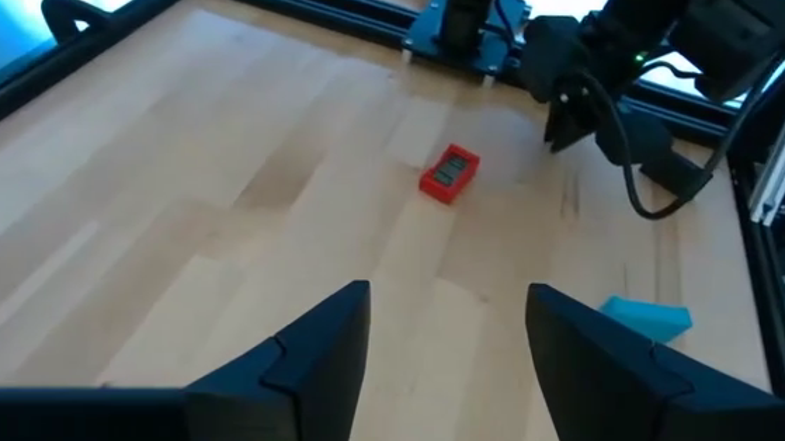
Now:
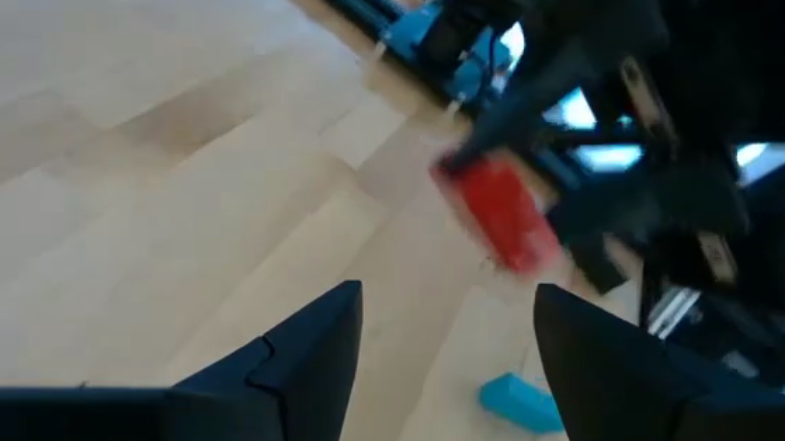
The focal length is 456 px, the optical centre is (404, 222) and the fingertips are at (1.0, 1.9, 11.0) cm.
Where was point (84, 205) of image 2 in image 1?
[236, 269]
